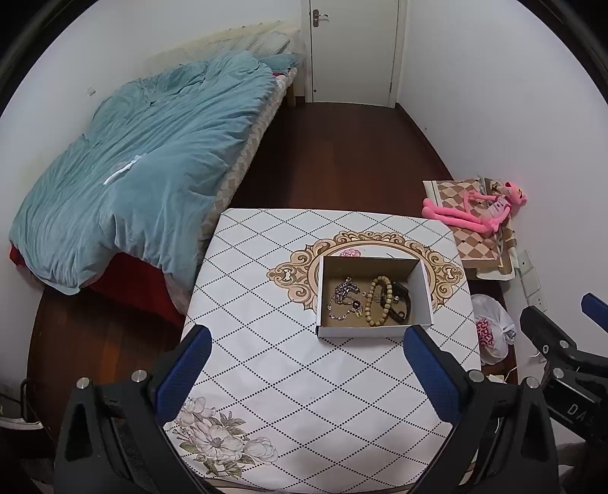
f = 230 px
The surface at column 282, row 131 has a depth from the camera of 1627 millimeters.
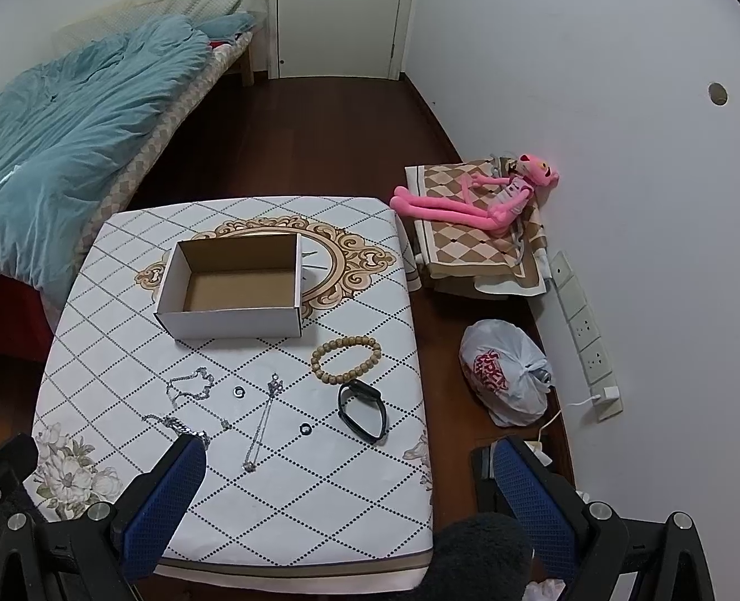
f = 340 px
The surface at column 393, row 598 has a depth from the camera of 262 millimeters.
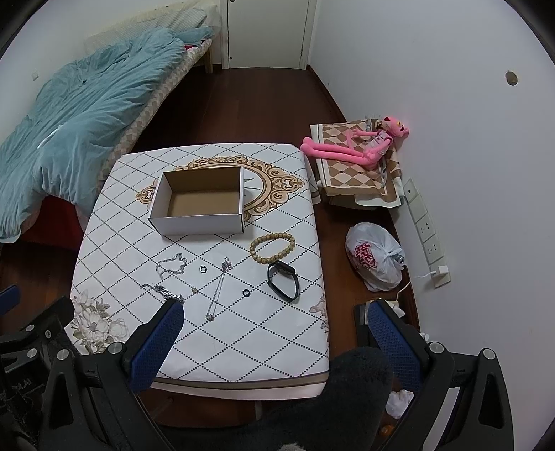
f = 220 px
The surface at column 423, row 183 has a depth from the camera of 695 millimeters.
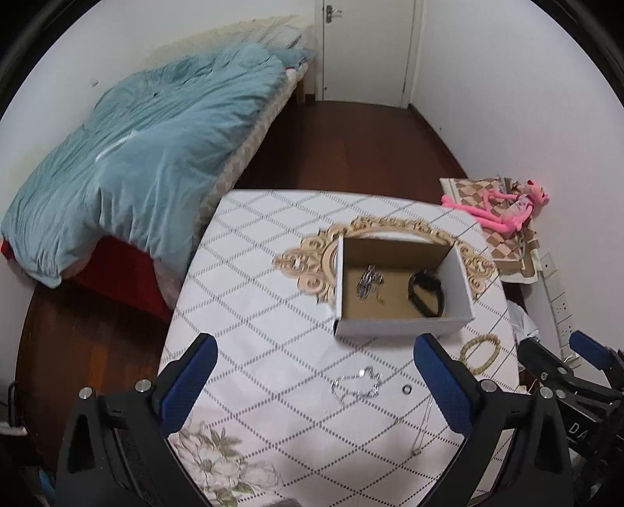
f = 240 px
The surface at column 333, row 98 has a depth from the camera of 1936 millimeters.
